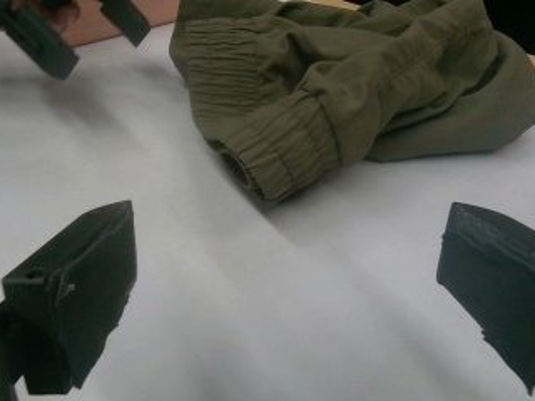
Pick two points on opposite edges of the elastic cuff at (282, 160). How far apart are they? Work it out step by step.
True span ≈ 5.1 cm
Edges: (257, 110), (297, 189)
Apparent span = √((297 − 257)² + (189 − 110)²) = 89 px
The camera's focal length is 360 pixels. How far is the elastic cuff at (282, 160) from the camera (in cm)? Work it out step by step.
Depth = focal length × true span / apparent span = 360 × 5.1 / 89 = 20.6 cm
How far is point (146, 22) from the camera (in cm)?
30.0
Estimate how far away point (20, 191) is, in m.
0.236
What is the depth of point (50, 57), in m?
0.228
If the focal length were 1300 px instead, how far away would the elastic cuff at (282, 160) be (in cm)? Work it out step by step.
Depth = focal length × true span / apparent span = 1300 × 5.1 / 89 = 74.5 cm
